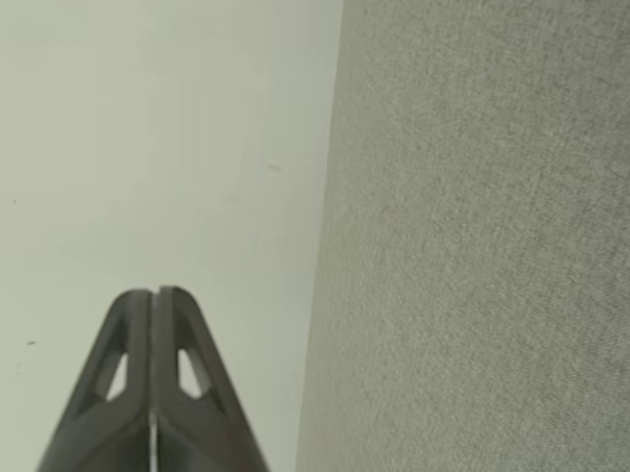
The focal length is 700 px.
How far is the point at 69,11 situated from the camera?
17.87 inches

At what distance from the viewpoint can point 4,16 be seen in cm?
44.1

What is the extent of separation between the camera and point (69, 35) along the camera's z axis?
45.8 cm

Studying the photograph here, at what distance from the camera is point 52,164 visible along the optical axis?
1.573ft
